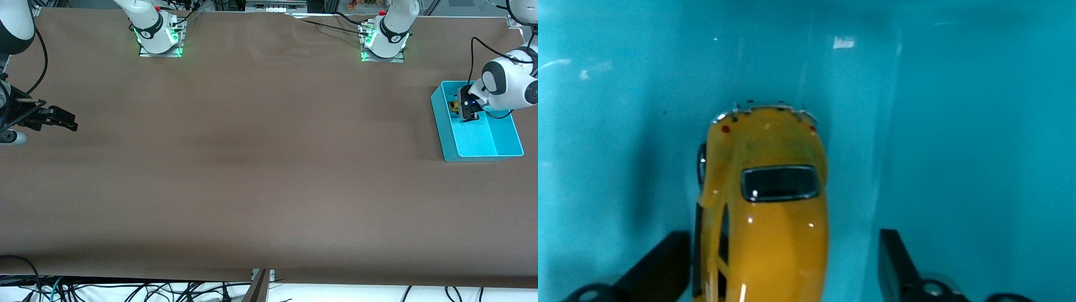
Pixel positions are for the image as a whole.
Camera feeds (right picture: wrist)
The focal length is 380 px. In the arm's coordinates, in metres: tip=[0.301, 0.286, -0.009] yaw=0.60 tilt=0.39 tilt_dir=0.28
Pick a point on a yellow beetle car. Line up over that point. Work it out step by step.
Yellow beetle car: pixel (760, 216)
Where the gripper would land: (783, 241)
Error right in the image ≈ -0.020 m
Error up in the image ≈ 0.040 m
Image right, in the arm's axes = (cos(yaw), sin(yaw)) = (cos(0.60), sin(0.60)) = (0.825, 0.565)
Image up, in the arm's axes = (-sin(yaw), cos(yaw)) = (-0.565, 0.825)
Move = error right × image right + error up × image up = -0.020 × (0.825, 0.565) + 0.040 × (-0.565, 0.825) = (-0.039, 0.022) m
Goal = tip + move = (0.301, 0.286) + (-0.039, 0.022) = (0.262, 0.308) m
Distance to move = √((-0.039)² + 0.022²) = 0.045 m
Lined up already (within 0.02 m)? 0.045 ≥ 0.02, so no
